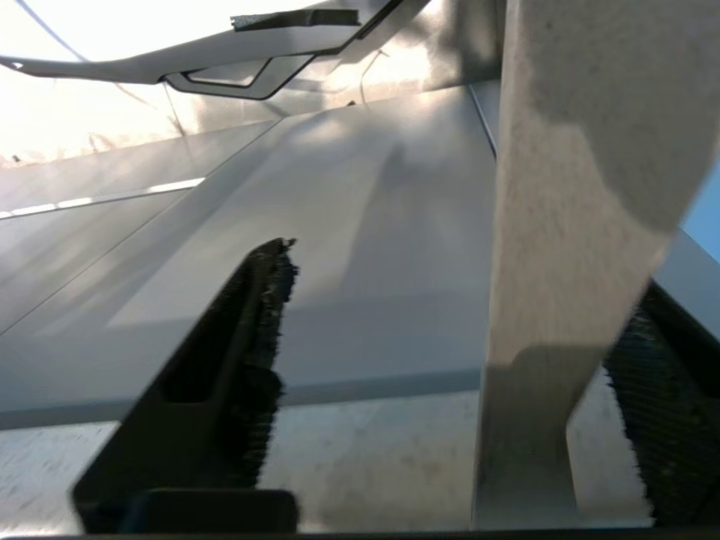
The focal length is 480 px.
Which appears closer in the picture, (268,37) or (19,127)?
(268,37)

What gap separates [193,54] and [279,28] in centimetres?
12.5

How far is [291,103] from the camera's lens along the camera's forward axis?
0.800 meters

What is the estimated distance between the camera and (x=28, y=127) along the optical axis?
0.845m

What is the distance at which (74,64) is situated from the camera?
66.5cm

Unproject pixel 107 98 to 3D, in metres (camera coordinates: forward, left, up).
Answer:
(0.825, 0.413, 0.281)

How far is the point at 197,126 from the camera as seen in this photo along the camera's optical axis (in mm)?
821

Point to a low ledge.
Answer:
[559,224]

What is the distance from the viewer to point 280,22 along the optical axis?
1.946 feet

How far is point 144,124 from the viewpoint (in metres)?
0.840

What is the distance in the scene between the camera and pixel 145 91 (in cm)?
82.0

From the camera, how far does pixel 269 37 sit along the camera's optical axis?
2.011ft

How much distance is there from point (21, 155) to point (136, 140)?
0.199m

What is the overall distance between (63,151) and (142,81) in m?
0.275

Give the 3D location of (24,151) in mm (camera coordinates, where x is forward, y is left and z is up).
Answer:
(863, 569, 201)

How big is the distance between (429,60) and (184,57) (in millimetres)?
365
